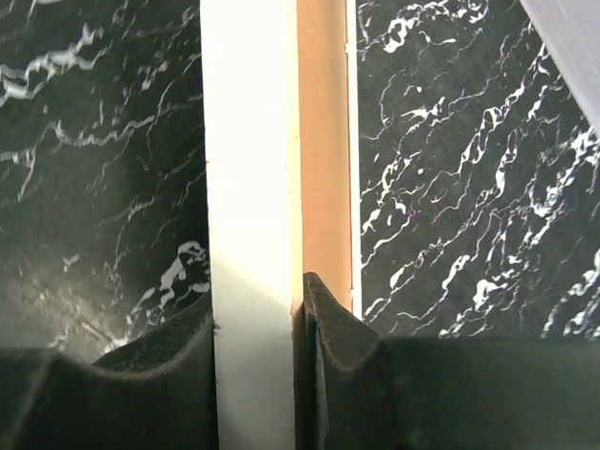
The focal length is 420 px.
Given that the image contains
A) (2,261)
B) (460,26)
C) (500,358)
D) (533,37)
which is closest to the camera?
(500,358)

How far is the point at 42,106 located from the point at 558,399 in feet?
1.267

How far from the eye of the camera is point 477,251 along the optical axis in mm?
506

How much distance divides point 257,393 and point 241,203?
0.158ft

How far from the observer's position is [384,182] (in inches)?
17.75

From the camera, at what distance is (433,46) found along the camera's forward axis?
469mm

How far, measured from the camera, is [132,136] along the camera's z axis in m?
0.352

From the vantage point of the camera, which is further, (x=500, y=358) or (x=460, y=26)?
(x=460, y=26)

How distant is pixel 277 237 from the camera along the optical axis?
0.098 m

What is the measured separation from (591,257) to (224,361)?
2.141 feet

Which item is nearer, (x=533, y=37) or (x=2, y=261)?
(x=2, y=261)

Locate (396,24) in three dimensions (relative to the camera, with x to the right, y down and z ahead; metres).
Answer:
(0.104, -0.216, 0.450)

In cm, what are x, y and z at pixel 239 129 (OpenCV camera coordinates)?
(-1.4, -2.2, 9.5)

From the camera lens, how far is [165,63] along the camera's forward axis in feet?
1.181

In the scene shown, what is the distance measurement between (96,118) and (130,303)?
6.29 inches

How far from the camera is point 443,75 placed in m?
0.476

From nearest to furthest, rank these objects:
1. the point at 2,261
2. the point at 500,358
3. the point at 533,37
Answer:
the point at 500,358 → the point at 2,261 → the point at 533,37

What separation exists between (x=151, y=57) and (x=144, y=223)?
0.143 metres

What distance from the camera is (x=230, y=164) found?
0.096 metres

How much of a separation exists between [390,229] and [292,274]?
0.370 m

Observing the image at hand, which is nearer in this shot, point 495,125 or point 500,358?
point 500,358

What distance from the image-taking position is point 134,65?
35.1 centimetres

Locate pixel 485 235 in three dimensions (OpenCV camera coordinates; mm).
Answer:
(227, 12, 511)
